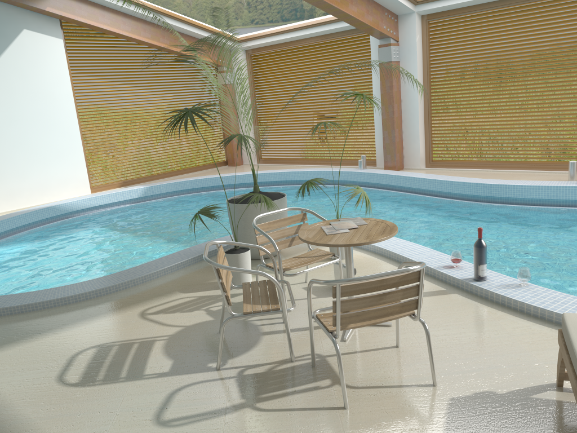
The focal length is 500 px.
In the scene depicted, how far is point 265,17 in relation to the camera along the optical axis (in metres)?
17.9

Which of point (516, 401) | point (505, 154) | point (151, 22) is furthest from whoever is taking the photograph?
point (151, 22)

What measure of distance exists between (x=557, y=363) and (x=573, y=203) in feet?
17.8

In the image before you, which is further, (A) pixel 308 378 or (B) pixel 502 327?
(B) pixel 502 327

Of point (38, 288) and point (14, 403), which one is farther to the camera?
point (38, 288)

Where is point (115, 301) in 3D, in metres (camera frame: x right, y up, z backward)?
(-1.59, -0.78, -4.57)

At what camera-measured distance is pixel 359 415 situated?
2.64 meters

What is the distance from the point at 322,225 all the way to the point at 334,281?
3.74 ft

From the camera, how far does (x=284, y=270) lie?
12.8ft

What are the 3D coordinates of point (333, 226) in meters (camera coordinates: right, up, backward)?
(0.33, -0.07, -3.63)

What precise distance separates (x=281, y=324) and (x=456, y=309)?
1327 millimetres

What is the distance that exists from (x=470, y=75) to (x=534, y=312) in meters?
7.25

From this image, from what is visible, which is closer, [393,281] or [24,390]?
[393,281]

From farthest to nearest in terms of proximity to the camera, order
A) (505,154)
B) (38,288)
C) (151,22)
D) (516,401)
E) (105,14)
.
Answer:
1. (151,22)
2. (105,14)
3. (505,154)
4. (38,288)
5. (516,401)

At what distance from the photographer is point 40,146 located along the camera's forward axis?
1015cm

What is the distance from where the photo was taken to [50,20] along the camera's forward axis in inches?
397

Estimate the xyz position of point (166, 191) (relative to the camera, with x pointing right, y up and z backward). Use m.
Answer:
(-2.74, 0.56, -11.22)

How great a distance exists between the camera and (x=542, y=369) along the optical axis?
9.53 feet

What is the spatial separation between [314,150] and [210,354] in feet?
31.8

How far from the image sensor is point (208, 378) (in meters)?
3.14

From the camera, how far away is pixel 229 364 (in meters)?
3.28

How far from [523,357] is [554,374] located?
219mm

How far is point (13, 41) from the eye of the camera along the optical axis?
31.5 feet
